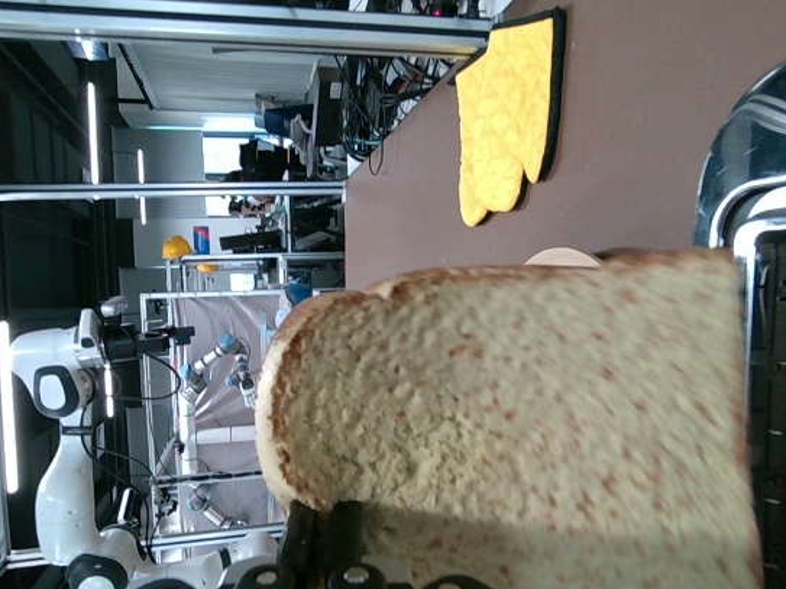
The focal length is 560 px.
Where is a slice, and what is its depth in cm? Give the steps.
Location: (518, 440)
Opposite edges: (268, 487), (747, 452)
Apparent size = √((747 - 268)² + (487 - 452)²) = 480 px
Real size ≈ 13.7 cm
Distance = focal length · real size / apparent size = 560 · 13.7 / 480 = 16.0 cm
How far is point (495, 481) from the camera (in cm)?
16.2
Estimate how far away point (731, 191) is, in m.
0.191
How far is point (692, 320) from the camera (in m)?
0.158
